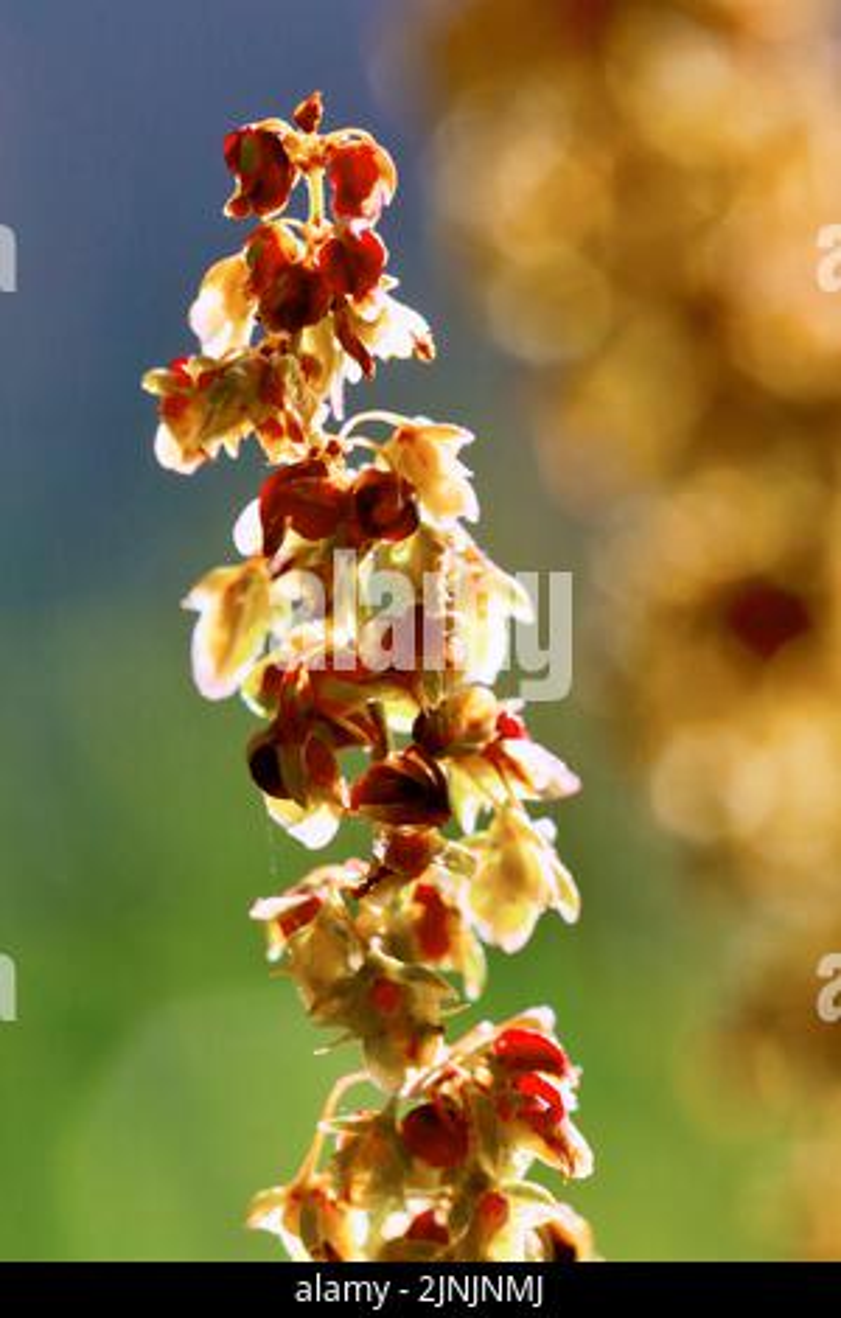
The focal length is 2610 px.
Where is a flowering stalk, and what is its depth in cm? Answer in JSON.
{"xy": [374, 724], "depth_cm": 12.6}
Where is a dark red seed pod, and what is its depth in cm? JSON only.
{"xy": [259, 172], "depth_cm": 12.8}
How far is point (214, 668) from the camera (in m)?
0.128
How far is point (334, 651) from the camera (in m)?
0.126
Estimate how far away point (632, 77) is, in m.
0.113
